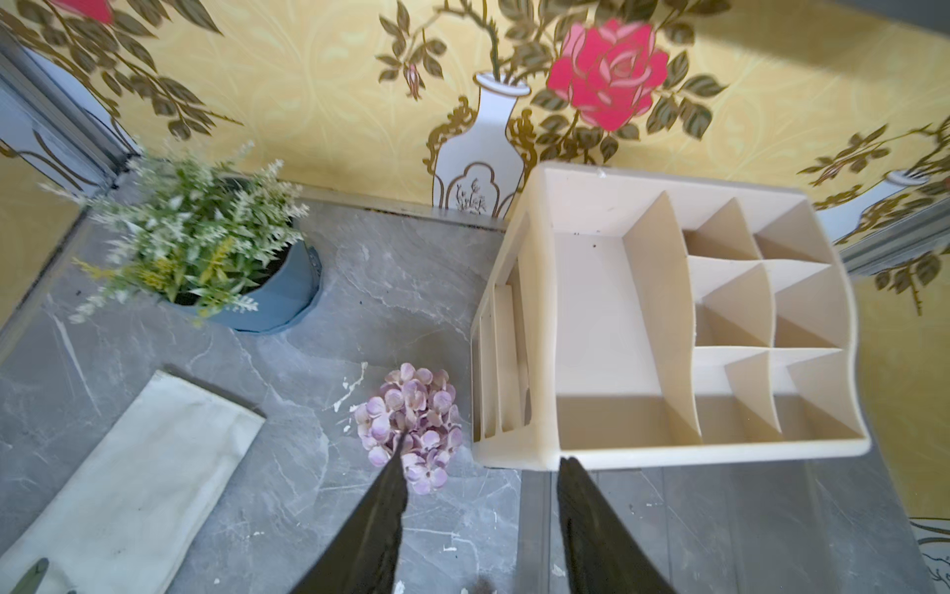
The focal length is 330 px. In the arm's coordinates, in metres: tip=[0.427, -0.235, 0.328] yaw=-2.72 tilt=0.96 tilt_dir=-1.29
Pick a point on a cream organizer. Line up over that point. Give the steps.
Cream organizer: pixel (664, 328)
Where the gripper would land: (428, 474)
Error right in the picture ≈ 0.128 m
Error up in the picture ≈ 0.074 m
Picture right, in the arm's axes = (cos(yaw), sin(yaw)) = (cos(-2.72), sin(-2.72)) = (-0.912, -0.409)
Picture up, in the arm's axes = (-sin(yaw), cos(yaw)) = (0.409, -0.912)
Move = error right × picture right + error up × picture up = 0.128 × (-0.912, -0.409) + 0.074 × (0.409, -0.912) = (-0.086, -0.120) m
Goal = tip + move = (0.427, -0.235) + (-0.086, -0.120) = (0.341, -0.355) m
Distance to move = √((-0.086)² + (-0.120)²) = 0.148 m
Lined up to begin with (within 0.02 m)? 0.148 ≥ 0.02, so no
